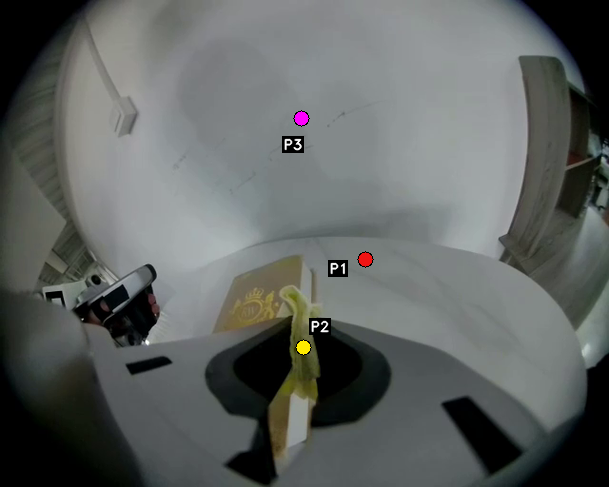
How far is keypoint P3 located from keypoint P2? 327 millimetres
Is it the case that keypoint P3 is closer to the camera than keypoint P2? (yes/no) no
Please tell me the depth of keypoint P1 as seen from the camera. 198 millimetres
